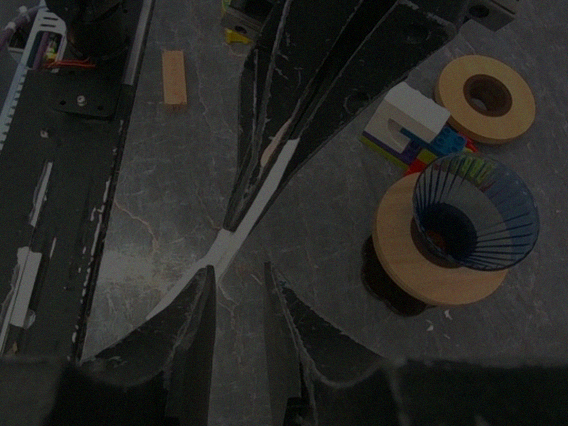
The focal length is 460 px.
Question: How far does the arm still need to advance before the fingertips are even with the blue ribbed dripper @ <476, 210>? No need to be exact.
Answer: 174 millimetres or so.

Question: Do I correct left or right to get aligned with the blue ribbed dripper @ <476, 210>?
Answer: Going by the photo, right.

